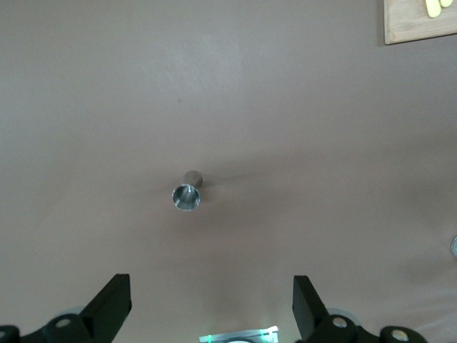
Does the extended centerline of the gripper come within 4.3 centimetres of the jigger at (188, 195)? Reply YES or NO. -> NO.
Would the hand remain short of the jigger at (188, 195) following a 60 centimetres forward move along its axis? Reply YES or NO. -> NO.
